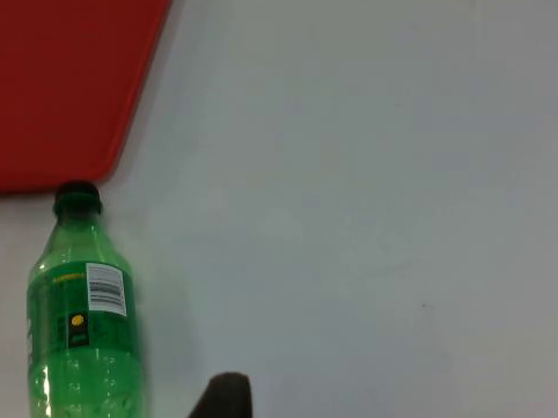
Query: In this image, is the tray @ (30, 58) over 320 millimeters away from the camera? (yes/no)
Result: Yes.
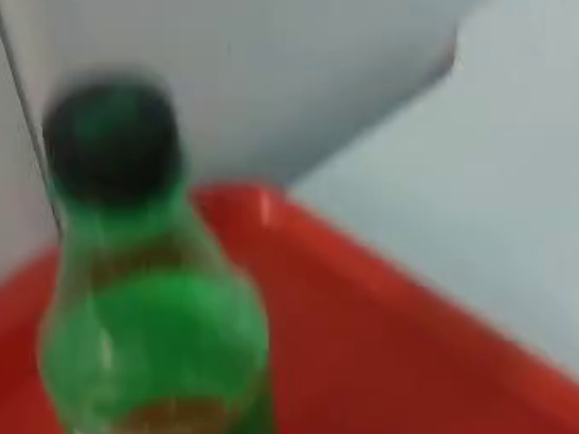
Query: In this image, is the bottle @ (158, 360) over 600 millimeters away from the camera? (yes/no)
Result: No.
